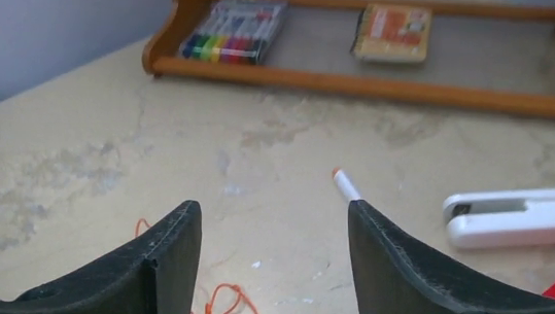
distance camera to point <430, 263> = 90 mm
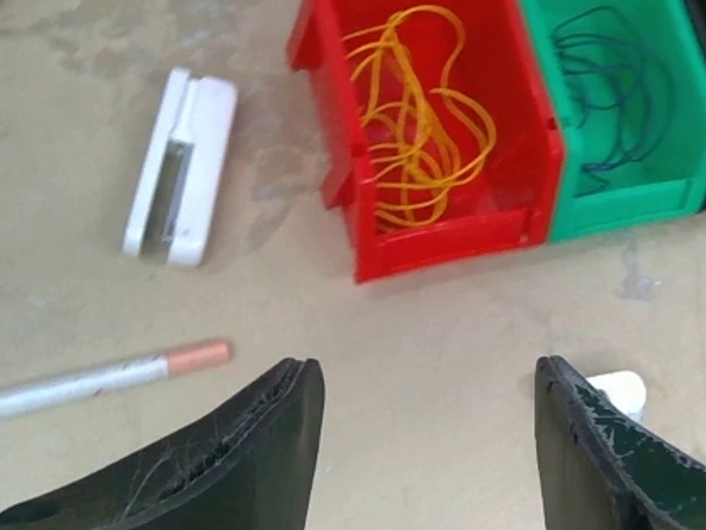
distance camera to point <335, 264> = 426 mm
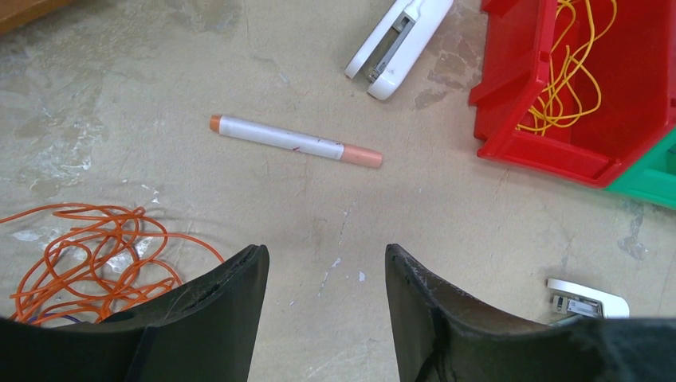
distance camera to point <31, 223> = 203 mm
